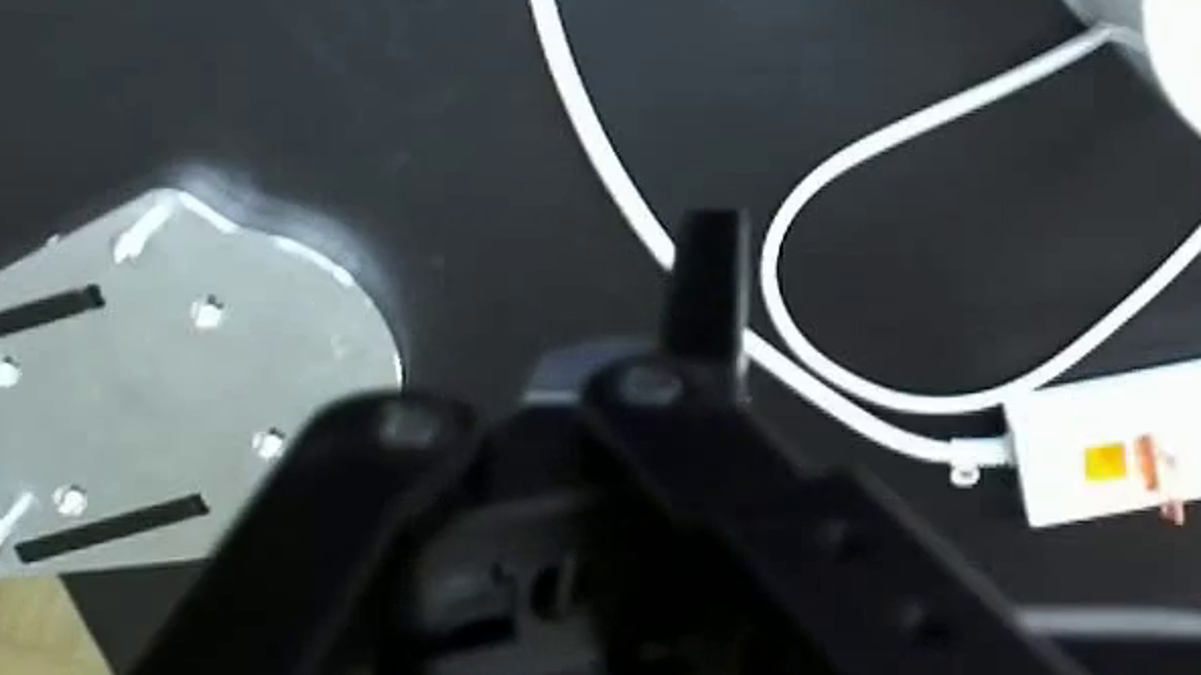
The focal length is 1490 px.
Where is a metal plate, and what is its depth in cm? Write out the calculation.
Position in the image: (88, 400)
Endpoints: (22, 260), (177, 559)
Apparent size = √((177 - 22)² + (559 - 260)²) = 337 px
Real size ≈ 16.1 cm
Distance from the camera = focal length · real size / apparent size = 1490 · 16.1 / 337 = 71.2 cm
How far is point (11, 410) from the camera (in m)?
0.679
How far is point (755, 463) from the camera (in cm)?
11.1
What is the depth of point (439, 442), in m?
0.112
